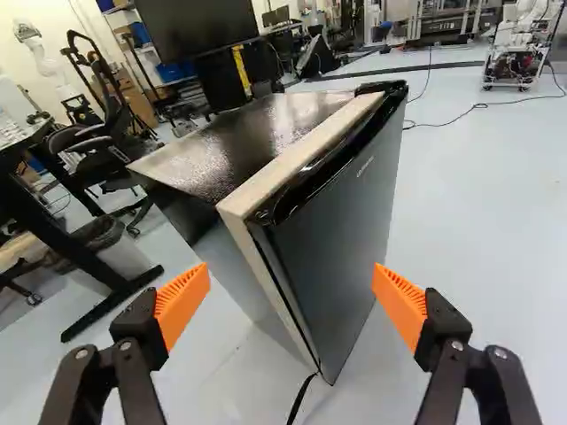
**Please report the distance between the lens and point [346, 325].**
Point [346, 325] is at a depth of 61 cm.

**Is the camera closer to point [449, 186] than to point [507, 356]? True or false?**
False.

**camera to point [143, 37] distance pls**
The camera sees point [143, 37] at a depth of 298 cm.

